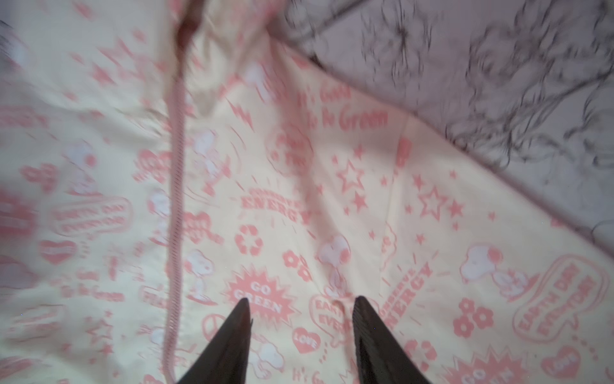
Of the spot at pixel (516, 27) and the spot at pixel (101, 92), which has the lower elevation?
the spot at pixel (516, 27)
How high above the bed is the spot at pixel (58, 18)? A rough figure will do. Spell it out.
eight centimetres
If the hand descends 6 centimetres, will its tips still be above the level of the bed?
yes
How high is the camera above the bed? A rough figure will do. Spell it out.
nineteen centimetres
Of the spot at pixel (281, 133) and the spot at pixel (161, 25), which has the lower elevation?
the spot at pixel (281, 133)
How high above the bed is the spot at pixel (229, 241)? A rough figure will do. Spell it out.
zero centimetres
